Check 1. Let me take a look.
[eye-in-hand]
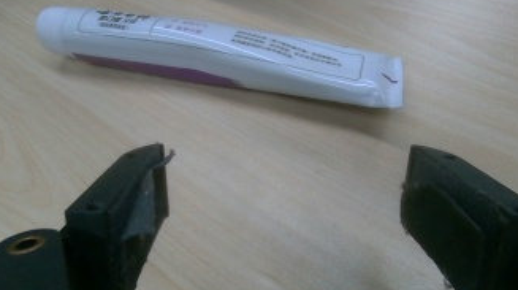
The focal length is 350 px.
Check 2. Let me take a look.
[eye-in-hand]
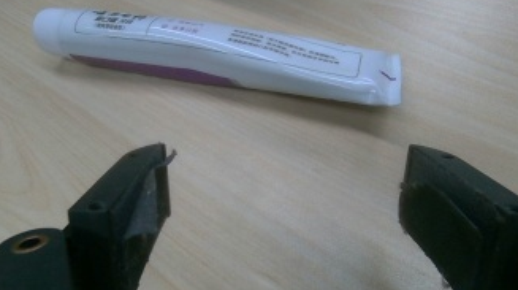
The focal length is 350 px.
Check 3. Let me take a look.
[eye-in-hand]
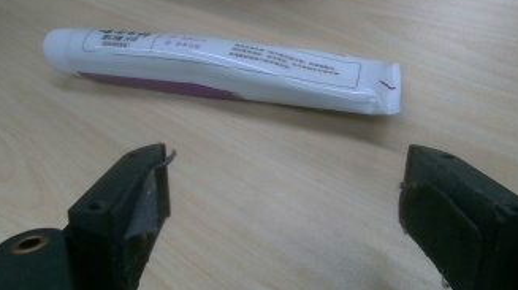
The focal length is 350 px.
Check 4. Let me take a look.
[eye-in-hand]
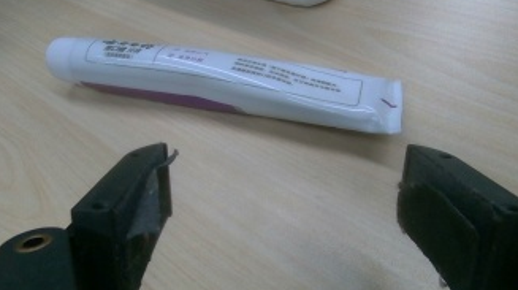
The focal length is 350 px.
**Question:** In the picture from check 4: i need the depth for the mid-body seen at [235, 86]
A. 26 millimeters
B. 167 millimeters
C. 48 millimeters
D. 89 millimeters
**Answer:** B

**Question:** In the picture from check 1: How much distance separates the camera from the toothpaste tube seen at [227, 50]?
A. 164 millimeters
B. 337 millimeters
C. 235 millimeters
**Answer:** A

